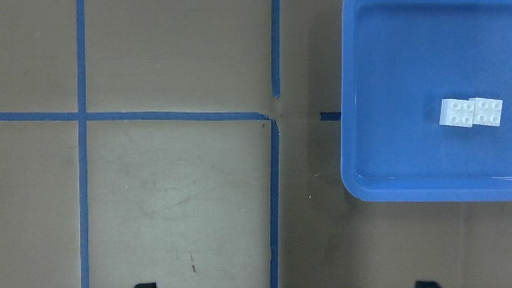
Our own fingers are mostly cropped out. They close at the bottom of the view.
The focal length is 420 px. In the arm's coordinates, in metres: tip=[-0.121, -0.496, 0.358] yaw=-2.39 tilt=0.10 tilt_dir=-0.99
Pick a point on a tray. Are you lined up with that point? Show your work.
Tray: pixel (428, 40)
Going straight down, the gripper lands at: (263, 177)
Gap right in the image ≈ 0.207 m
Gap up in the image ≈ 0.165 m
Image right, in the arm's axes = (cos(yaw), sin(yaw)) = (cos(-2.39), sin(-2.39)) = (-0.731, -0.683)
Image up, in the arm's axes = (-sin(yaw), cos(yaw)) = (0.683, -0.731)
Move = gap right * image right + gap up * image up = 0.207 * (-0.731, -0.683) + 0.165 * (0.683, -0.731) = (-0.039, -0.262) m
Target = tip + move = (-0.121, -0.496) + (-0.039, -0.262) = (-0.160, -0.758) m
Length of the move = sqrt((-0.039)^2 + (-0.262)^2) = 0.265 m
Lined up (within 0.02 m)? 0.265 >= 0.02, so no
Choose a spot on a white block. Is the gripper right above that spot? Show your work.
White block: pixel (456, 112)
Going straight down, the gripper lands at: (263, 177)
Gap right in the image ≈ 0.232 m
Gap up in the image ≈ 0.075 m
Image right, in the arm's axes = (cos(yaw), sin(yaw)) = (cos(-2.39), sin(-2.39)) = (-0.731, -0.683)
Image up, in the arm's axes = (-sin(yaw), cos(yaw)) = (0.683, -0.731)
Move = gap right * image right + gap up * image up = 0.232 * (-0.731, -0.683) + 0.075 * (0.683, -0.731) = (-0.118, -0.213) m
Target = tip + move = (-0.121, -0.496) + (-0.118, -0.213) = (-0.239, -0.709) m
Length of the move = sqrt((-0.118)^2 + (-0.213)^2) = 0.244 m
Lined up (within 0.02 m)? 0.244 >= 0.02, so no
